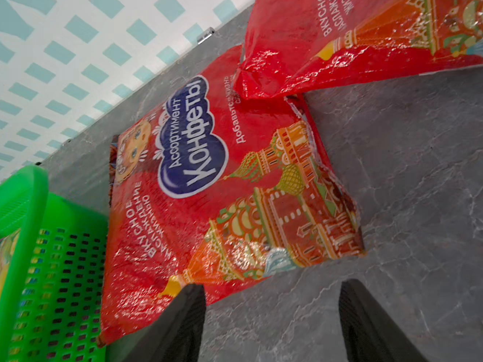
> Is the glossy red candy bag @ column 234, row 208 inside 20 cm of the manipulator's finger tips?
Yes
> what sideways move puts the gripper in line with the green basket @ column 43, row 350?
The TCP must translate sideways to align with the green basket, by 17.5 cm to the left.
> What is the forward (approach-axis) distance from the jaw tips to the green basket?
Along the gripper's pointing direction, the green basket lies ahead of the fingertips by 4.3 cm.
